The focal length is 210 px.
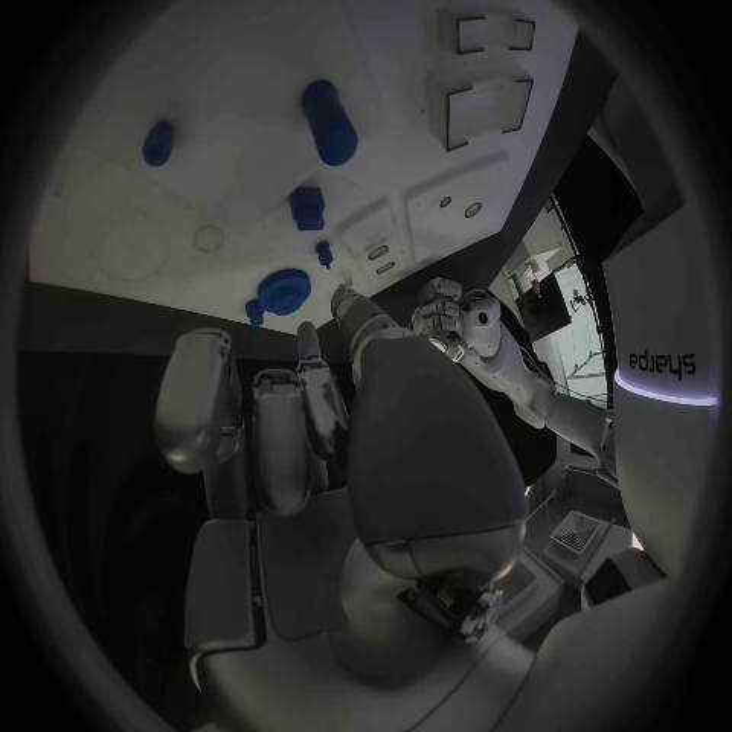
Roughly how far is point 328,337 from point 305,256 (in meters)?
0.263

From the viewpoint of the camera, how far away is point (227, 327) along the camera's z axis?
0.234 metres

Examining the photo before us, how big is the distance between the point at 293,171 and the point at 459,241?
0.835ft

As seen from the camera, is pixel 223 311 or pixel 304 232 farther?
pixel 223 311

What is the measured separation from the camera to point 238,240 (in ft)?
0.438

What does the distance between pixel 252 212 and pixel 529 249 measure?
1817mm

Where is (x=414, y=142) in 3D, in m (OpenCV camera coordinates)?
(0.039, -0.129, 0.112)

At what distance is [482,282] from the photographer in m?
0.526

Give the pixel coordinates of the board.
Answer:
(231, 92)

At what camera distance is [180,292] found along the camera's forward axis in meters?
0.141

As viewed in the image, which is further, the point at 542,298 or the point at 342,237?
the point at 542,298

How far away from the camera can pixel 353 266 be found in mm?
241

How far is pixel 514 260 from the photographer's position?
1.318 metres

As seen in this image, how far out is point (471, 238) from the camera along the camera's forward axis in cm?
26.4

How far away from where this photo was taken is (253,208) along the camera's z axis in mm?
104

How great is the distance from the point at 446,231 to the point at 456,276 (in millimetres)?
219

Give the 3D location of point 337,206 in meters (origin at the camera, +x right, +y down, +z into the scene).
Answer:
(-0.019, -0.104, 0.149)

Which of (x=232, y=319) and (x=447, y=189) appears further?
(x=232, y=319)
